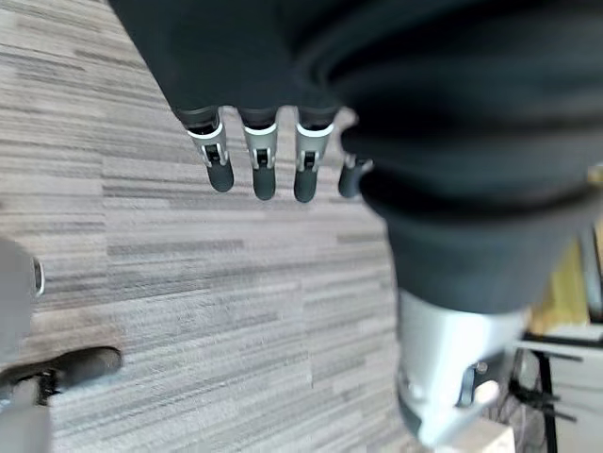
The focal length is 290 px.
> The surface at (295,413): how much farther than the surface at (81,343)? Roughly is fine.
My estimate is 21cm.
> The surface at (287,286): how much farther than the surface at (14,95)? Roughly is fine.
My estimate is 25cm.
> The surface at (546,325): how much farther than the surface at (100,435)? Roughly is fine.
My estimate is 34cm.
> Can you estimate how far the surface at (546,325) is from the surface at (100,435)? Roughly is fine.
About 111cm.
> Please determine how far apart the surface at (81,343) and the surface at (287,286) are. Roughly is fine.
Approximately 42cm.
